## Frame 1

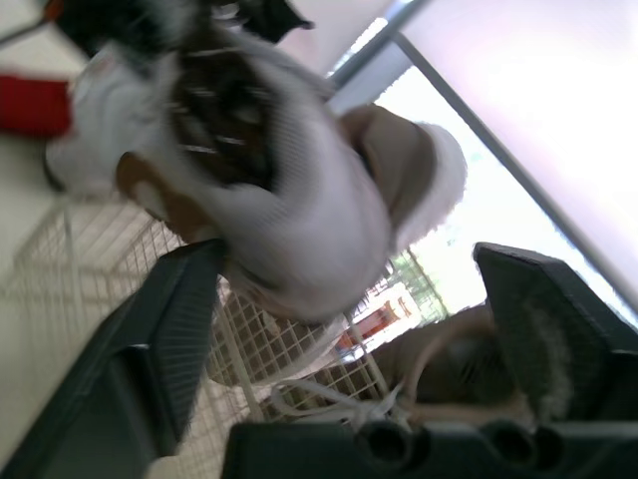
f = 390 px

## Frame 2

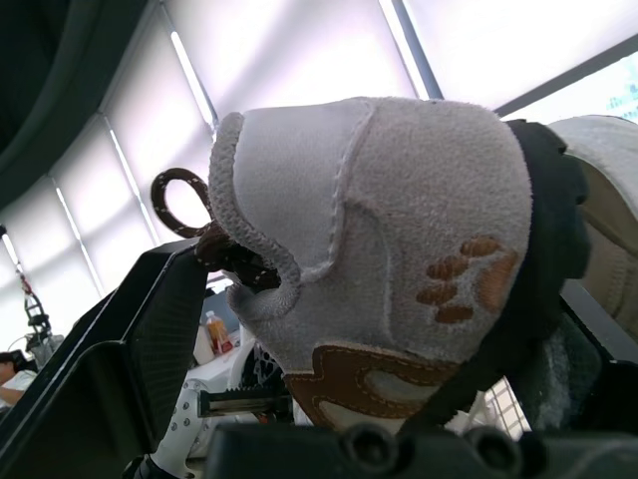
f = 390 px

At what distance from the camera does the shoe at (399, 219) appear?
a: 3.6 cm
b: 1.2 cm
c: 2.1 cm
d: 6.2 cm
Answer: d
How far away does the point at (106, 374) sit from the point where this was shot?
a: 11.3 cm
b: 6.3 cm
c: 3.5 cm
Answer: b
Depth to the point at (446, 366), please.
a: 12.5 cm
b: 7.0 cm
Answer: b
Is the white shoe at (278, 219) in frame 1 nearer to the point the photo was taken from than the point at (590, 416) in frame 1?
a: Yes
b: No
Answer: b
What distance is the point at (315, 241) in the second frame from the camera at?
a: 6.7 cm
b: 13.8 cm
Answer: a
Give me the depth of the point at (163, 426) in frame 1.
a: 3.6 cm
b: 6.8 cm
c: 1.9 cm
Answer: b
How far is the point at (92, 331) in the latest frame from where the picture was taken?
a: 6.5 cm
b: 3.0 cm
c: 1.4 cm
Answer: a
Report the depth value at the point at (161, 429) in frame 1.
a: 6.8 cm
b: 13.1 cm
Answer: a
